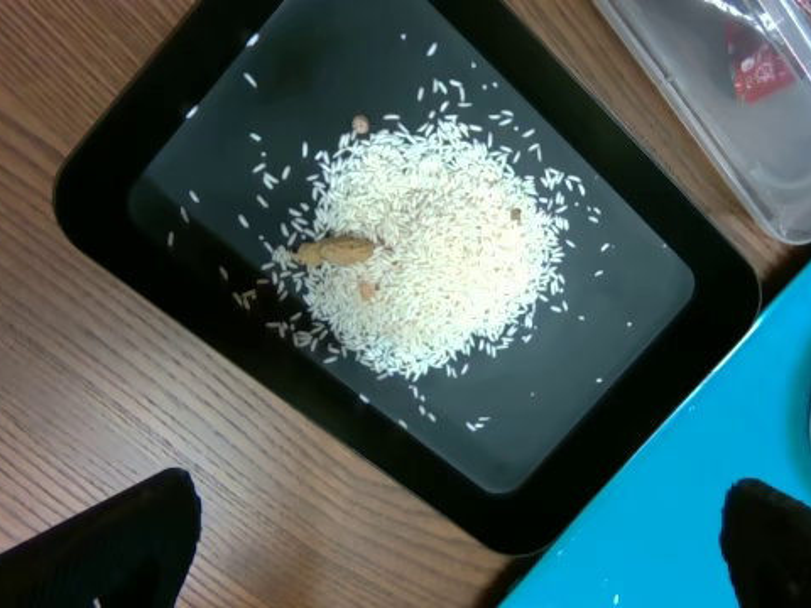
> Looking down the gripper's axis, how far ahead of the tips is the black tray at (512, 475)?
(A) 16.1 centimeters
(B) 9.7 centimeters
(A)
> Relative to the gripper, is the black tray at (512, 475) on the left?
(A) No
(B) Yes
(A)
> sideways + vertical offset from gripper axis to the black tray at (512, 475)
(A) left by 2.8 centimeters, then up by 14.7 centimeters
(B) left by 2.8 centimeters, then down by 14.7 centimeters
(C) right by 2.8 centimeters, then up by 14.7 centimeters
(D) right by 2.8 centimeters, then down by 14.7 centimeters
(D)
